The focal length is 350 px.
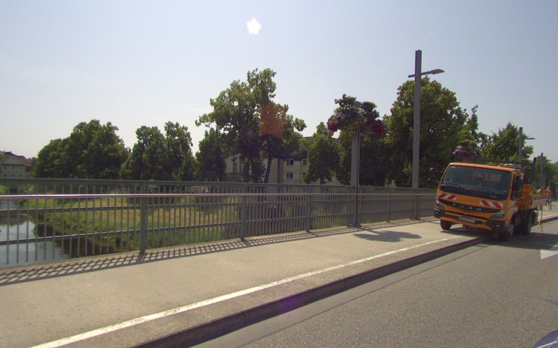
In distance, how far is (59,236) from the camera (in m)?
5.21

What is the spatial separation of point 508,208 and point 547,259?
2.81m

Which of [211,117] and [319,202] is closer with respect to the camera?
[319,202]

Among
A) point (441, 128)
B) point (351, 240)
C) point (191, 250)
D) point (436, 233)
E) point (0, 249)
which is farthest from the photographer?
point (441, 128)

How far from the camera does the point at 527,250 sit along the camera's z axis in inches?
356

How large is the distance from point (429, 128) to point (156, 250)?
36.2 meters

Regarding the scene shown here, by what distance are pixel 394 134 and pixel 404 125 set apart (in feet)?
5.46

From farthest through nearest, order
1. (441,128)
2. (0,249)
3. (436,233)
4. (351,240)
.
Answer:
1. (441,128)
2. (436,233)
3. (351,240)
4. (0,249)

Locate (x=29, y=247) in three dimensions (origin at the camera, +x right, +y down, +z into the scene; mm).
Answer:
(-3672, 1040, 4859)

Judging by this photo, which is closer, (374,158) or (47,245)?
(47,245)

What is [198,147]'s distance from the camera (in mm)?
68953

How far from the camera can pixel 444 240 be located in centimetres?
913

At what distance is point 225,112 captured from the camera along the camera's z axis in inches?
1926

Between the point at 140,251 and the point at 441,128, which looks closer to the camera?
the point at 140,251

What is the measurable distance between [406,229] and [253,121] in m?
45.5

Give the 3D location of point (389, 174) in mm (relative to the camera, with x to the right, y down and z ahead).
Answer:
(14132, 59, 46162)

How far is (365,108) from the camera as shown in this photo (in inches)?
471

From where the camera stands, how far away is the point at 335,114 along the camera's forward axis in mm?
11209

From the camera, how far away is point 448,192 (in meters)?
11.4

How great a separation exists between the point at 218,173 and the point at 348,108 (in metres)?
56.7

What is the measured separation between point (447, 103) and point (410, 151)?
664 centimetres

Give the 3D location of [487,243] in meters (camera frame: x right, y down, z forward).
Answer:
(5.71, 1.86, 9.97)

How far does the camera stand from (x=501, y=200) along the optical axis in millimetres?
10509
